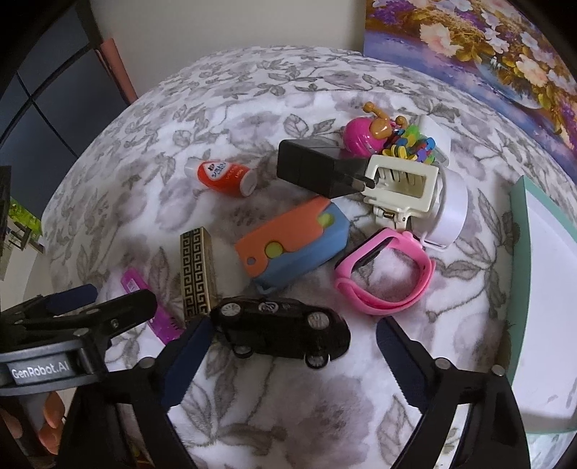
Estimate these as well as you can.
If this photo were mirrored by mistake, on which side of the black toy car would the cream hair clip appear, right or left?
left

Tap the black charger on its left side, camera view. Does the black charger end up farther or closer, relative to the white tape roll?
closer

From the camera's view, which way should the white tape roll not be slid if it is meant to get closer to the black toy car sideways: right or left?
right

